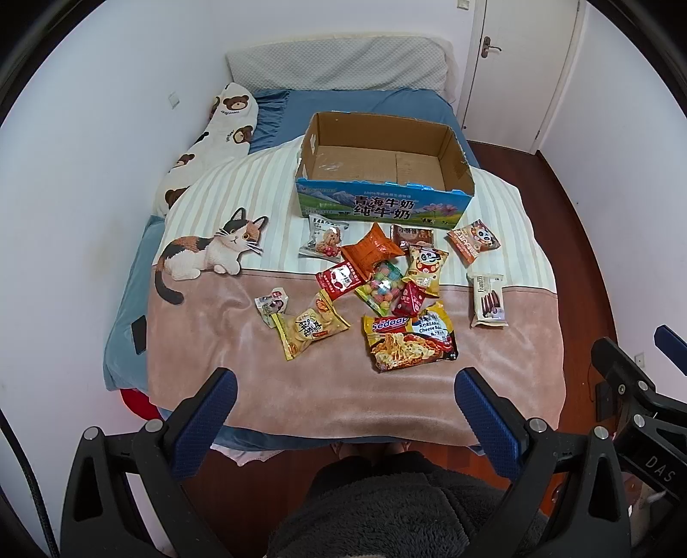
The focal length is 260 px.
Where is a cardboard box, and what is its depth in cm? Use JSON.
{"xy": [366, 167], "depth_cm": 64.3}
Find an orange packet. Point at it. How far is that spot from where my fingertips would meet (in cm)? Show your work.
Where the fingertips would meet: at (347, 358), depth ≈ 13.1 cm
Orange packet: at (375, 249), depth ≈ 52.9 cm
Ahead = object depth - fingertip depth = 52.9 - 13.1 = 39.8 cm
Right of the fingertips ≈ 5.8 cm
Down from the fingertips ≈ -11.9 cm
Total distance = sqrt(ahead^2 + right^2 + down^2) = sqrt(39.8^2 + 5.8^2 + (-11.9)^2) = 41.9 cm
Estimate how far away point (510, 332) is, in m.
0.493
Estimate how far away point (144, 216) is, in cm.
94.1
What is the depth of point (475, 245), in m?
0.561
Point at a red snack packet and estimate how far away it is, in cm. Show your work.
Pixel: (342, 277)
Edges: (322, 288), (355, 270)
Span in the image = sqrt((355 - 322)^2 + (288 - 270)^2) = 38 px
Actual span ≈ 8.0 cm
Distance from the camera = focal length * actual span / span in the image = 260 * 8.0 / 38 = 54.7 cm
